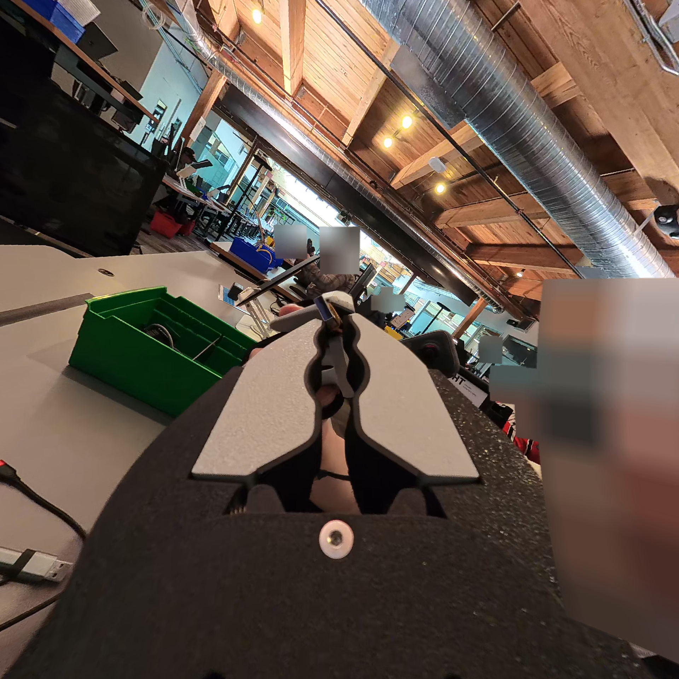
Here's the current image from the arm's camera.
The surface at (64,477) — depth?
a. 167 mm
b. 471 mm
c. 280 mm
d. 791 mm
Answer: c
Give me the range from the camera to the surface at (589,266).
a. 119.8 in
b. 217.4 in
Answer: a
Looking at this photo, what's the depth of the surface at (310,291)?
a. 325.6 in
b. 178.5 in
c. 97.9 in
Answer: c
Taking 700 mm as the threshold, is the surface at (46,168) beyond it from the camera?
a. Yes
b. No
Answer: a
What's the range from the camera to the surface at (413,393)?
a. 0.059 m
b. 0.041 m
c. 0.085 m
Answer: c
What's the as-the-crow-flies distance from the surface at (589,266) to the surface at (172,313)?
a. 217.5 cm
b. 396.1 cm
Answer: b
